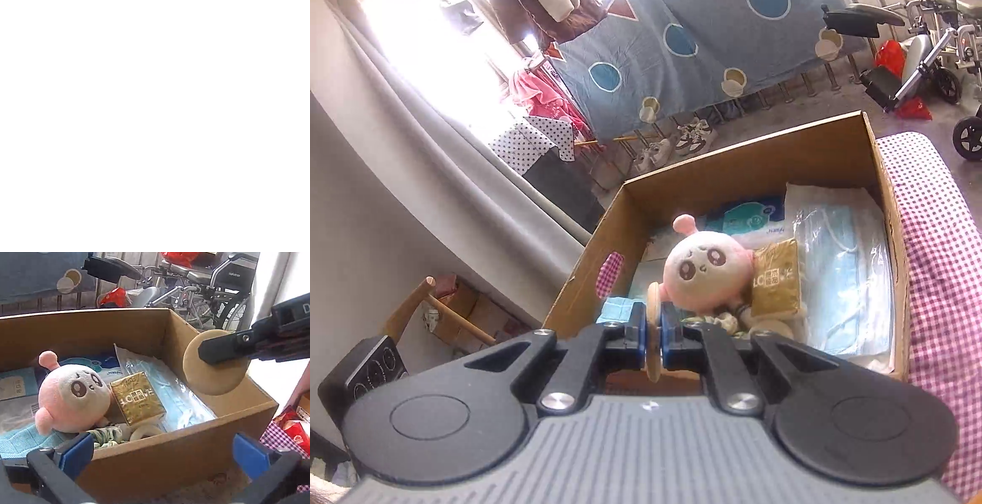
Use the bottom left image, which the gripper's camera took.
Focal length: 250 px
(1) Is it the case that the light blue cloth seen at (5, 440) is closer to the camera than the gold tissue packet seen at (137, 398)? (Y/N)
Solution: Y.
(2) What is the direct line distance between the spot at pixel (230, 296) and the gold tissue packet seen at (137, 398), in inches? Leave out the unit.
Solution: 46.0
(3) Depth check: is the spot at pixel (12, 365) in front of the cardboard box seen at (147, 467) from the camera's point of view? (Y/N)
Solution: N.
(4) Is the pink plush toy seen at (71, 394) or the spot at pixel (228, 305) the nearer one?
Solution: pink plush toy seen at (71, 394)
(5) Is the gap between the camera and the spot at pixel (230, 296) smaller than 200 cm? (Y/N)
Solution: Y.
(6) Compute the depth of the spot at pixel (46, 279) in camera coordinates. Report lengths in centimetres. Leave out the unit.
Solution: 150.4
